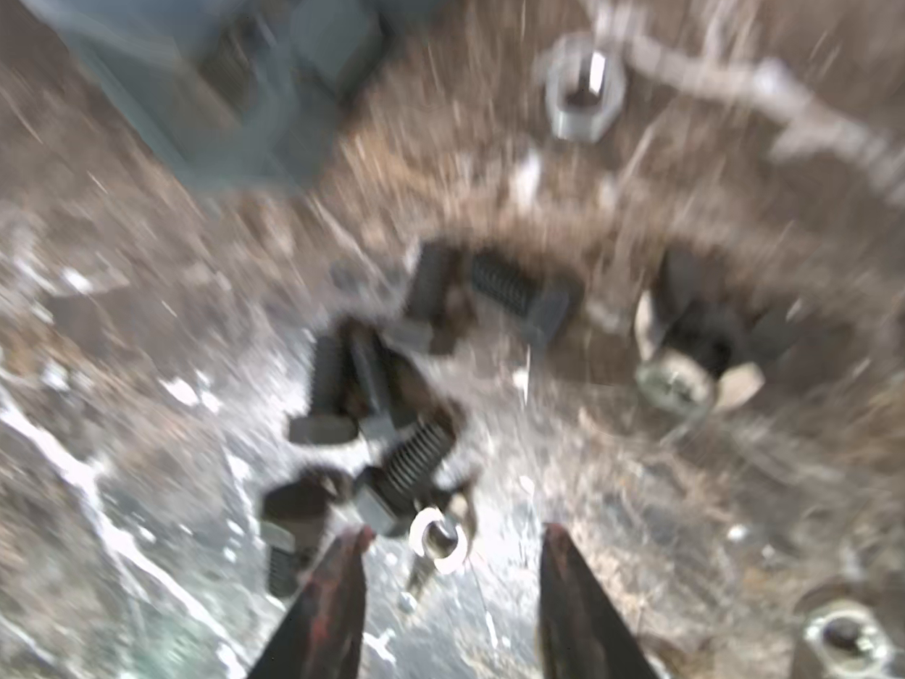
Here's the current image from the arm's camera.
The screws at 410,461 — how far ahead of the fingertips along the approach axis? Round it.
5cm
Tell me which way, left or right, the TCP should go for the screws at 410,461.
left
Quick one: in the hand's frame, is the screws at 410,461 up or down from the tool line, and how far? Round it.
3cm down
